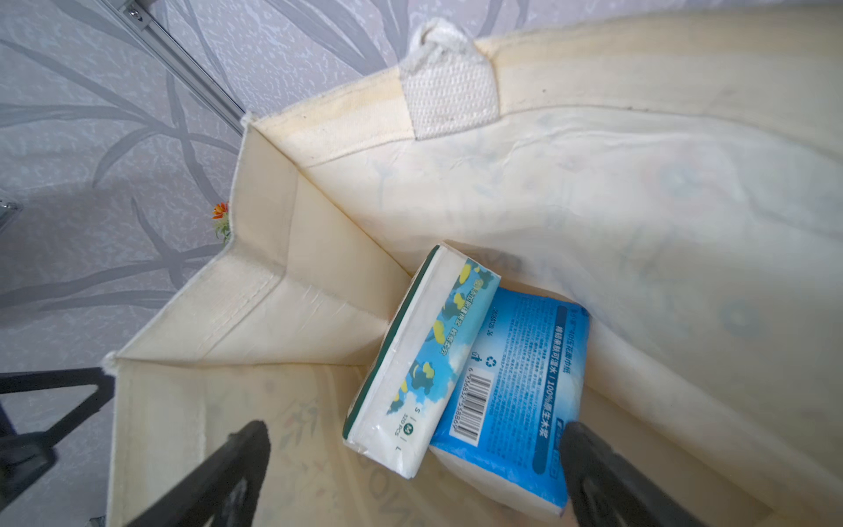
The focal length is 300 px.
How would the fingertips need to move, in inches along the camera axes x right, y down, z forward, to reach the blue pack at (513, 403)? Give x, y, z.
2.7, 1.4, 4.0
